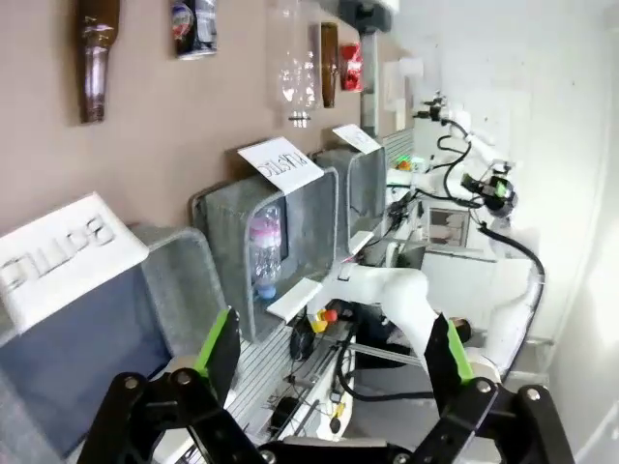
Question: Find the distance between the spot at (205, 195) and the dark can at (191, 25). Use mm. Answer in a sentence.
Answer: The estimated distance from the dark can at (191, 25) to the spot at (205, 195) is 212 millimetres.

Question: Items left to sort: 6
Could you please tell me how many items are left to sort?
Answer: 6 items

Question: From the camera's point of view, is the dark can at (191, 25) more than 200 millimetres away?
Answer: yes

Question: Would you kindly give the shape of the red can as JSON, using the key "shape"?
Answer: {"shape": "cylinder"}

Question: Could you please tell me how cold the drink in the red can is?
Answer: Sorry, I can't tell from a photo.

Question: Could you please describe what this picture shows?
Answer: A black gripper with green strips is near a brown surface holding bottles and cans, beside grey bins with handwritten signs, with a white robot arm and cables in the background.

